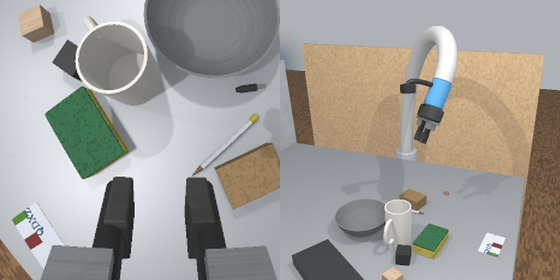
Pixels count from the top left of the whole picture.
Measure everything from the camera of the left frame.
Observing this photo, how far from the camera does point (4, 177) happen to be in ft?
1.416

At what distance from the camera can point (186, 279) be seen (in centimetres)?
38.5

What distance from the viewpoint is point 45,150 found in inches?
16.48

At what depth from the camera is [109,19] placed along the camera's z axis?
401 millimetres

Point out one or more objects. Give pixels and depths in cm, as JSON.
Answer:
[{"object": "mug", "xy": [117, 63], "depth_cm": 39.6}, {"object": "pencil", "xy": [227, 143], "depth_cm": 36.7}, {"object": "box", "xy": [251, 175], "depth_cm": 33.8}, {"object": "bowl", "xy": [212, 16], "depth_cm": 37.3}, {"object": "card", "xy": [37, 232], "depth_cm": 42.1}, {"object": "plug", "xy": [249, 88], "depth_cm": 36.1}]

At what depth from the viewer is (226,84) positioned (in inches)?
14.76
